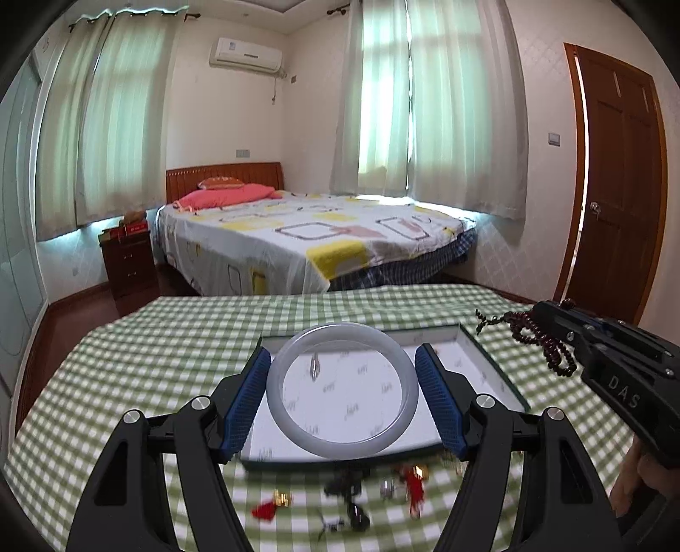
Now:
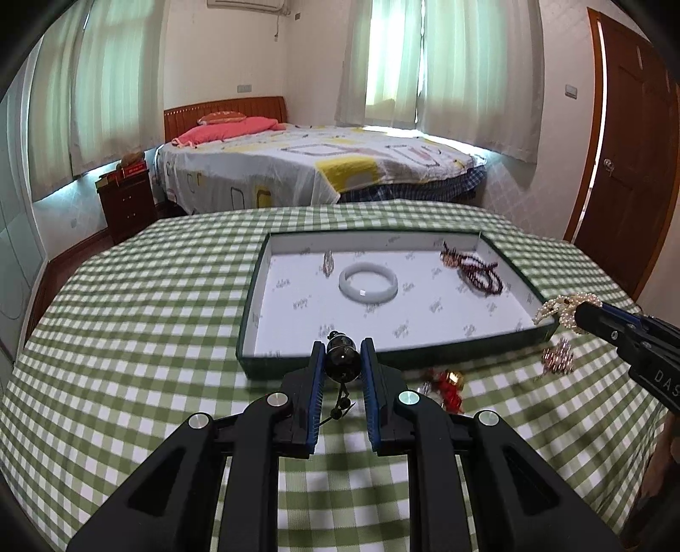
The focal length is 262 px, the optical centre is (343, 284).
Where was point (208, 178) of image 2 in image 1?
[206, 251]
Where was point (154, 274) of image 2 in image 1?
[158, 362]
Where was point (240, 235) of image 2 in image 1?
[236, 330]
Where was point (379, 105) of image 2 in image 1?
[371, 173]
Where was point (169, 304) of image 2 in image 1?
[174, 396]
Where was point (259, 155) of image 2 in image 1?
[254, 237]
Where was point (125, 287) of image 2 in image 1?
[131, 371]
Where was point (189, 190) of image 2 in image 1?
[188, 258]
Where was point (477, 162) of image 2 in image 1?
[467, 226]
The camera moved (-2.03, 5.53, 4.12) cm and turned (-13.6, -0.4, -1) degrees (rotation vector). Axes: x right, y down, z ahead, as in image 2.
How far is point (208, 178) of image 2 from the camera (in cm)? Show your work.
Same point in image 1: (206, 251)
Lens distortion: too large to triangulate
Depth ~ 96.2 cm
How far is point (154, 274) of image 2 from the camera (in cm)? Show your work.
Same point in image 1: (158, 362)
Lens distortion: too large to triangulate
Depth ~ 31.7 cm
